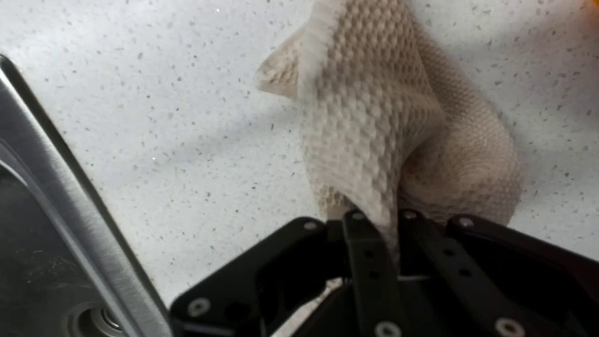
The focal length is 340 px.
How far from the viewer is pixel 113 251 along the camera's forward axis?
25.2 cm

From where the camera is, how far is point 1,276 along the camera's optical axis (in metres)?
0.396

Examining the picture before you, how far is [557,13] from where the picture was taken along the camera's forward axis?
17.3 cm

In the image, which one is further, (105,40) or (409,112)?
(105,40)

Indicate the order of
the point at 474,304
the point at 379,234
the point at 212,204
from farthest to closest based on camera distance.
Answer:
the point at 212,204 > the point at 379,234 > the point at 474,304

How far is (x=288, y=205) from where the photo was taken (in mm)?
226

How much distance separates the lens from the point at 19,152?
226mm

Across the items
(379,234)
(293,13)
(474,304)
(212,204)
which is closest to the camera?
(474,304)

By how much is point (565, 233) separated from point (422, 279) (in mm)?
179

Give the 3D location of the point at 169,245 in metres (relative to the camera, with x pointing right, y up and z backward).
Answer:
(-0.095, -0.055, -0.246)

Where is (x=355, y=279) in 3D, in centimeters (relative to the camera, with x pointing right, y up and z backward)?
(1.4, -2.8, -8.7)

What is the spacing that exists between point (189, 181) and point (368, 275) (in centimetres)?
16.5

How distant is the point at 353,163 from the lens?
0.416ft

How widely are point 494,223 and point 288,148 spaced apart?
0.401ft

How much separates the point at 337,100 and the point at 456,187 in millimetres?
73

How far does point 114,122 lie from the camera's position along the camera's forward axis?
0.214m

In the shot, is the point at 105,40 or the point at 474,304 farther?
the point at 105,40

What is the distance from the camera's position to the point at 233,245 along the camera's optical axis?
0.792ft

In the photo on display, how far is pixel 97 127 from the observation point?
0.216 m

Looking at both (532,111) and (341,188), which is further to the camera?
(532,111)

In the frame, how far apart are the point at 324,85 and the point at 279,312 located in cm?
8.0

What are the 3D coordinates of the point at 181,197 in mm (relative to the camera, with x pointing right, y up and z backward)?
(-80, -19, -230)
